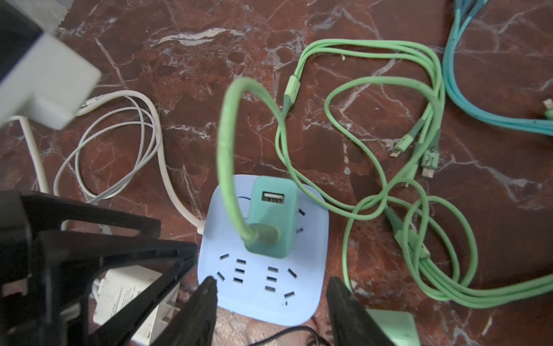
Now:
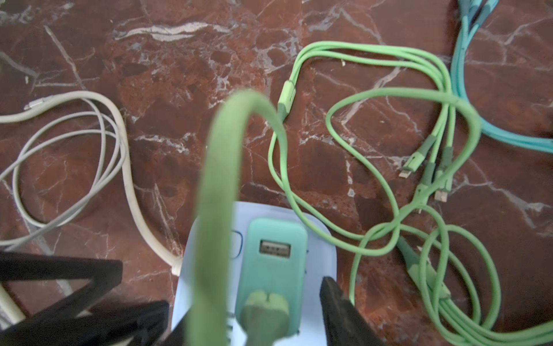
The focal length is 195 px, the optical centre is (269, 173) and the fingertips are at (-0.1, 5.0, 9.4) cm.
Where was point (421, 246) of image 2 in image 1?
[406, 214]
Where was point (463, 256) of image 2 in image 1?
[446, 225]
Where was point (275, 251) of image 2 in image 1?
[273, 200]
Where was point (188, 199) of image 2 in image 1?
[209, 177]
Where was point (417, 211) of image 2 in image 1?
[405, 185]
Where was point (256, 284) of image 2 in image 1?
[258, 219]
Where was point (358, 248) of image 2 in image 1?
[350, 214]
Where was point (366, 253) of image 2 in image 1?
[357, 217]
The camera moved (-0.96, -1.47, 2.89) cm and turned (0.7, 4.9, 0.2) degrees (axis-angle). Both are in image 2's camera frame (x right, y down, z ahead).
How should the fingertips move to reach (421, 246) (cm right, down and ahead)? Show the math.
In image 1: (406, 214)
Lens distortion: small
Corrected for the turn = (406, 214) rotated by (-0.7, -4.9, -0.2) degrees = (383, 214)
Shift in x = 383 − 421 = -38 px
Pixels from centre = 383 − 269 = 114 px
Depth = (focal length × move right − pixels from centre × move ahead) ÷ shift = (195 × (-0.96) − 114 × 2.89) ÷ (-38) = (-187.2 − 329.46) ÷ (-38) = -516.66 ÷ (-38) = 13.6 cm
Right of the camera ≈ 10.6 cm
Down from the camera ≈ 4.8 cm
From the fingertips = (right, down, depth) − fingertips = (10.6, 4.8, 13.6) − (-0.1, 5.0, 9.4) = (10.7, -0.2, 4.2) cm
Would the fingertips close on that exact spot? no
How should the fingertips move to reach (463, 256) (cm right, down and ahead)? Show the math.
In image 1: (446, 225)
Lens distortion: small
Corrected for the turn = (446, 225) rotated by (-0.7, -4.9, -0.2) degrees = (418, 223)
Shift in x = 418 − 463 = -45 px
Pixels from centre = 418 − 269 = 149 px
Depth = (focal length × move right − pixels from centre × move ahead) ÷ shift = (195 × (-0.96) − 149 × 2.89) ÷ (-45) = (-187.2 − 430.61) ÷ (-45) = -617.81 ÷ (-45) = 13.7 cm
Right of the camera ≈ 13.7 cm
Down from the camera ≈ 5.4 cm
From the fingertips = (right, down, depth) − fingertips = (13.7, 5.4, 13.7) − (-0.1, 5.0, 9.4) = (13.8, 0.4, 4.3) cm
Would the fingertips close on that exact spot? no
